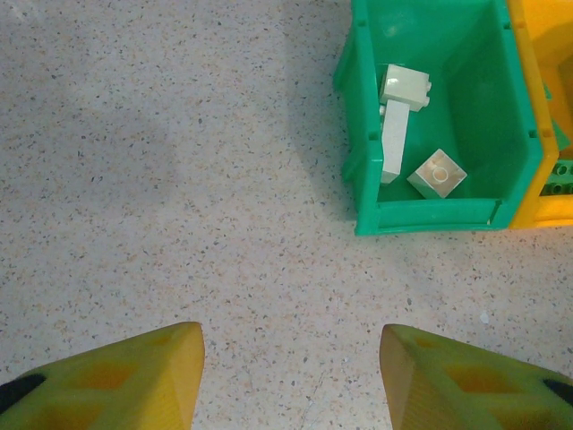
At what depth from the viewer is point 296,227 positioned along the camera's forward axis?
0.949 feet

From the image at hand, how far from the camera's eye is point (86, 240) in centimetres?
27.4

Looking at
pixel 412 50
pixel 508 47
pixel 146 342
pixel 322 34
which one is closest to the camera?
pixel 146 342

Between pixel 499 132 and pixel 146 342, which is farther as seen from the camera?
pixel 499 132

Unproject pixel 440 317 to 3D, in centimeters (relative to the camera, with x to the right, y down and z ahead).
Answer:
(12.4, 8.3, 27.9)

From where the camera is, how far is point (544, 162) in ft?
0.772

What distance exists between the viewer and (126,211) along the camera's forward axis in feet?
0.925

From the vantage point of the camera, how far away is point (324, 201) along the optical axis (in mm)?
297

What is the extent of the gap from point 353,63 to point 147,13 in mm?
209

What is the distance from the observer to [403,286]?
0.283m

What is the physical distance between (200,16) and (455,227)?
301 mm

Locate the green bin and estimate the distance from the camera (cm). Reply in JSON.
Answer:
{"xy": [430, 216], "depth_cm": 26.1}

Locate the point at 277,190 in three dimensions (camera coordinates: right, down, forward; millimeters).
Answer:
(-8, -20, 296)

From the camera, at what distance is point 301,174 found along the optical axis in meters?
0.301

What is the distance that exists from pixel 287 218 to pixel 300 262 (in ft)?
0.126

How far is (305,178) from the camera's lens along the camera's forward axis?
30.0 centimetres

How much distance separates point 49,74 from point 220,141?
0.166 meters

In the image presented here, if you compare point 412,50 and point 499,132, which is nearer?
point 499,132
